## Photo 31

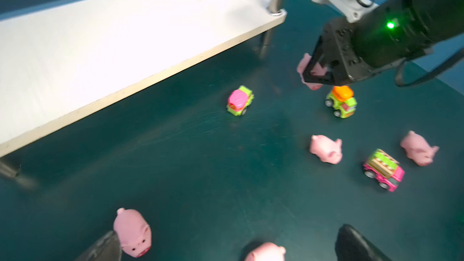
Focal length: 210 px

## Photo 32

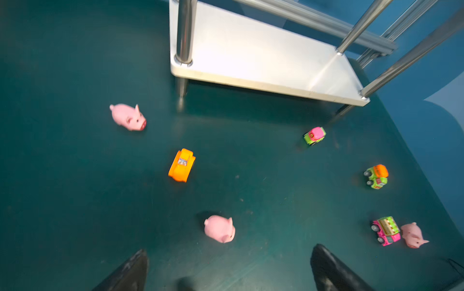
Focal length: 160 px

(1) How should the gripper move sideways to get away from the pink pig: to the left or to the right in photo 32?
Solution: right
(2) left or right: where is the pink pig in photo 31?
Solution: right
